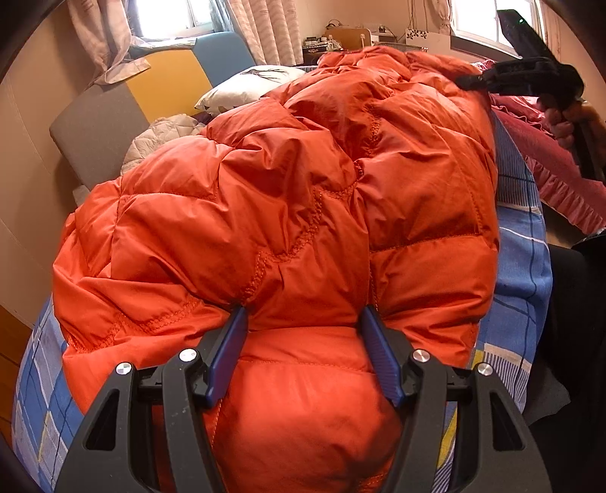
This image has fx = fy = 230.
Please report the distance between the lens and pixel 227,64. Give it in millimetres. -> Depth: 889 mm.
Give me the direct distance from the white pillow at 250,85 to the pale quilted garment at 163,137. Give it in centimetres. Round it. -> Straight line: 38 cm.
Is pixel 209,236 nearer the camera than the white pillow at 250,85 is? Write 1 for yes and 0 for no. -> 1
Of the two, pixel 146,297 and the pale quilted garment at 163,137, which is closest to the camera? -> Pretty sure it's pixel 146,297.
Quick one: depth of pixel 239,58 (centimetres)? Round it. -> 93 cm from the camera.
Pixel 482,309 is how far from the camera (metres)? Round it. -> About 0.09 m from the camera.
